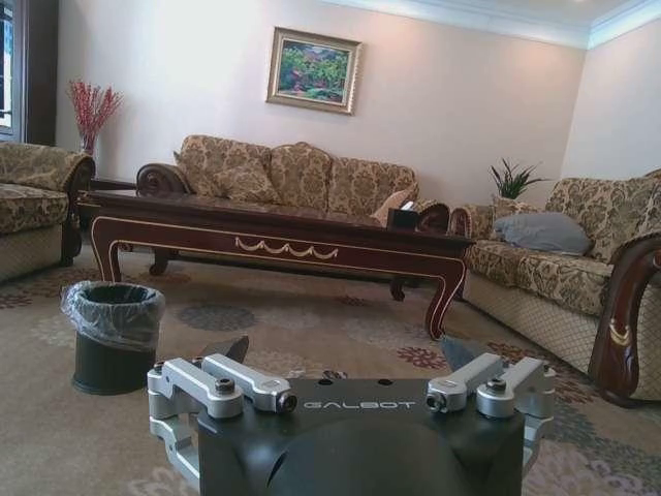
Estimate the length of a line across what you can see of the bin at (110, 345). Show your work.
Real size ≈ 34.1 cm
Edge pixels: (107, 395), (114, 283)
Size in pixels = √((114 − 107)² + (395 − 283)²) = 112 px
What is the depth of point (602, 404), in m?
1.473
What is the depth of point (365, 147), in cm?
382.0
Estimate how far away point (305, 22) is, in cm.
358.6
